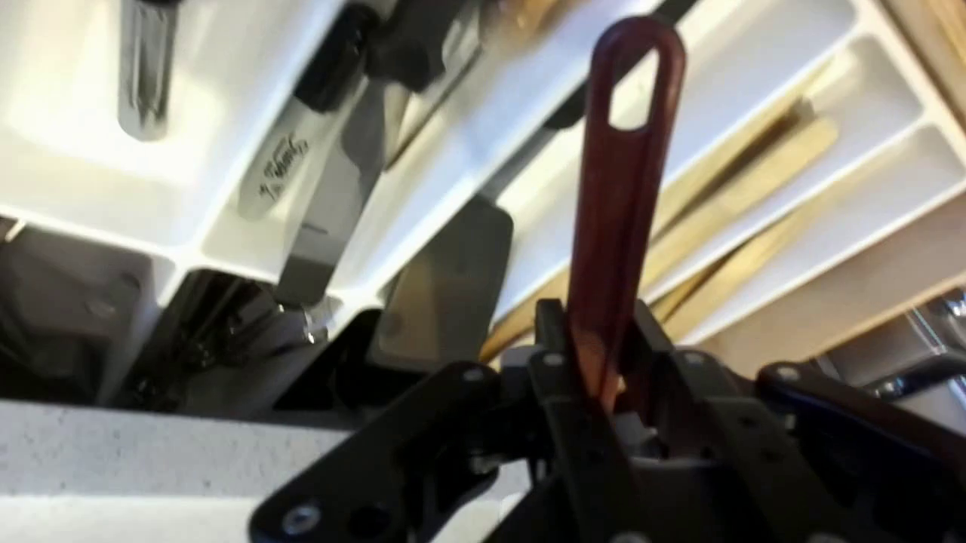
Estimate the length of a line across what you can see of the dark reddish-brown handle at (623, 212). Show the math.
True span ≈ 1.7 cm
Edge pixels: (578, 203), (652, 218)
Span in the image = √((652 − 578)² + (218 − 203)²) = 76 px
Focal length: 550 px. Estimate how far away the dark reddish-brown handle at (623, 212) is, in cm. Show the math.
Distance from the camera = focal length × true span / span in the image = 550 × 1.7 / 76 = 12.3 cm
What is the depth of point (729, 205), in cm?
31.3
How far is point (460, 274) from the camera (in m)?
0.364
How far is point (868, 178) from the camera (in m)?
0.337
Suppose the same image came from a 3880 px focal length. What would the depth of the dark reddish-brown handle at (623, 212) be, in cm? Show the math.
Distance from the camera = focal length × true span / span in the image = 3880 × 1.7 / 76 = 86.8 cm
